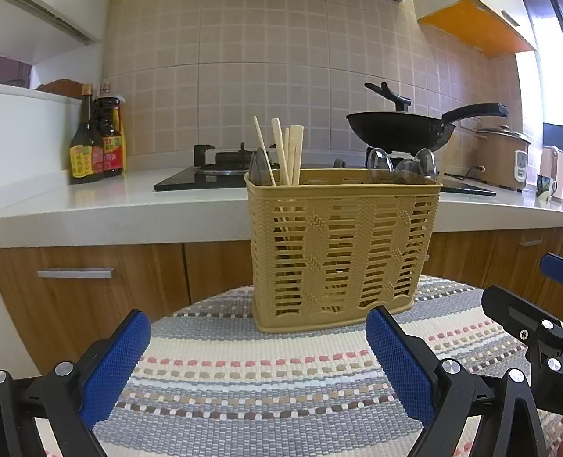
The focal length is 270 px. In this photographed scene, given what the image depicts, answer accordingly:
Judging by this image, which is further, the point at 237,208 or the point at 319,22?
the point at 319,22

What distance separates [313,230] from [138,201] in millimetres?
218

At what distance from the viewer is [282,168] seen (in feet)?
0.844

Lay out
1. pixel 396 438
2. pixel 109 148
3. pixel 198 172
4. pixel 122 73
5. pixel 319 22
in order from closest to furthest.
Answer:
1. pixel 396 438
2. pixel 198 172
3. pixel 109 148
4. pixel 122 73
5. pixel 319 22

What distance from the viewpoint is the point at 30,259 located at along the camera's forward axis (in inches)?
10.85

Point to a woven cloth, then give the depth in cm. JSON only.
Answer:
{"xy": [259, 384], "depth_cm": 19.0}

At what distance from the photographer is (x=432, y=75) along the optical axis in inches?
35.06

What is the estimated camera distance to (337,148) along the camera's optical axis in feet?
3.014

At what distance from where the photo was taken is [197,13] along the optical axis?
26.87 inches

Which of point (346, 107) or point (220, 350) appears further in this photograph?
point (346, 107)

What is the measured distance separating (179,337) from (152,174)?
0.539 m

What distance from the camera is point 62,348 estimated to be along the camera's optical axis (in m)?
0.335

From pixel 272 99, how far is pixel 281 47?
202 millimetres

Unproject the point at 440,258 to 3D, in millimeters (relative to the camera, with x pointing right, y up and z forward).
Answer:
(283, -50, 416)

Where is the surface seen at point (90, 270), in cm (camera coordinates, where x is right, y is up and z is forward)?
(-26.5, -5.7, 30.4)

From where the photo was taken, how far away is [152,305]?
1.135 feet

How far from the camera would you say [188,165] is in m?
0.842

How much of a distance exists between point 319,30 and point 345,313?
0.955m
